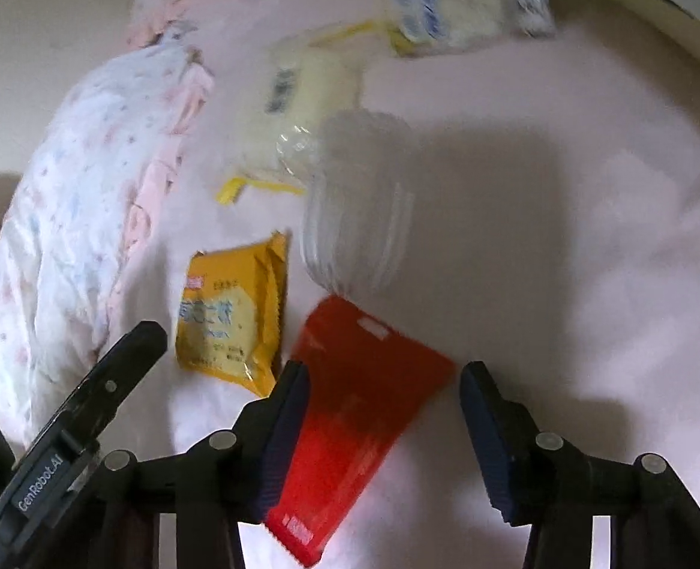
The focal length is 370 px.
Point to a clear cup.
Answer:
(358, 207)

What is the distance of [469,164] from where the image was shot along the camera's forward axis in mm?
129

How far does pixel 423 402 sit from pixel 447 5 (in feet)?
0.518

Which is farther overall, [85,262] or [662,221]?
[85,262]

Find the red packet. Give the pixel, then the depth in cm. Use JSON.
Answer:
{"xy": [358, 406], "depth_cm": 13.5}

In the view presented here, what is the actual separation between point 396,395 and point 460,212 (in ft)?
0.233

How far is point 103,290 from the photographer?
0.335 meters

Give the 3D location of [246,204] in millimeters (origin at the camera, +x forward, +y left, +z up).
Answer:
(214, 63, 48)

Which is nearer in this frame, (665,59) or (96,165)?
(665,59)

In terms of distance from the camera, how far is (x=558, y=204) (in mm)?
107

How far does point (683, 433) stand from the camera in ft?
0.227

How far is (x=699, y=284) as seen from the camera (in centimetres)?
7.3

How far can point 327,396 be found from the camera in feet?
0.465

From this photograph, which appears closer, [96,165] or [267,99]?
[267,99]

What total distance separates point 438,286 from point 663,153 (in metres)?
0.095

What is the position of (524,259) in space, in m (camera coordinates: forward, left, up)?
(0.112, -0.057, 0.008)

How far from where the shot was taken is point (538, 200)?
111 mm

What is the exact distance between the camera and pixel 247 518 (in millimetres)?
66

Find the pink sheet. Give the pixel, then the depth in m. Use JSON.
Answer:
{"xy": [616, 285], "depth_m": 0.091}

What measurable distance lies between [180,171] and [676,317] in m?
0.346
